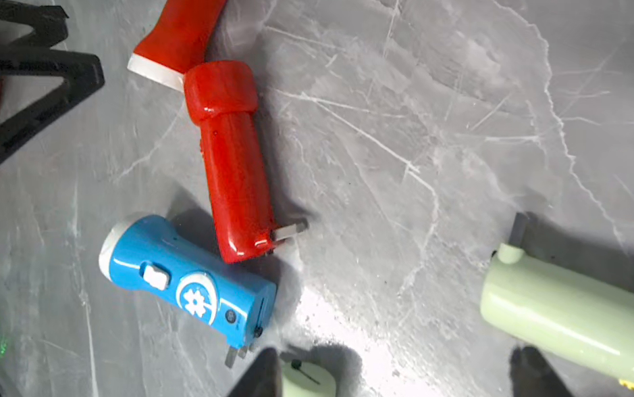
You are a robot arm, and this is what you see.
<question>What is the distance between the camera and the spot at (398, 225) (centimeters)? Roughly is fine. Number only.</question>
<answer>28</answer>
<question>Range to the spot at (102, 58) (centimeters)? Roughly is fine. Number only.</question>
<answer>42</answer>
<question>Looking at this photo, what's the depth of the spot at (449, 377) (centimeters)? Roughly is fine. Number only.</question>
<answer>27</answer>
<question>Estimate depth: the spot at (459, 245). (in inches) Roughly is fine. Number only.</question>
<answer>10</answer>
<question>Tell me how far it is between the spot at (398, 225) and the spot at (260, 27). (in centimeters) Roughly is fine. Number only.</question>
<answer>17</answer>
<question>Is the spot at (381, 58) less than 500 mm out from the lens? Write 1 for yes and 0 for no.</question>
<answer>1</answer>
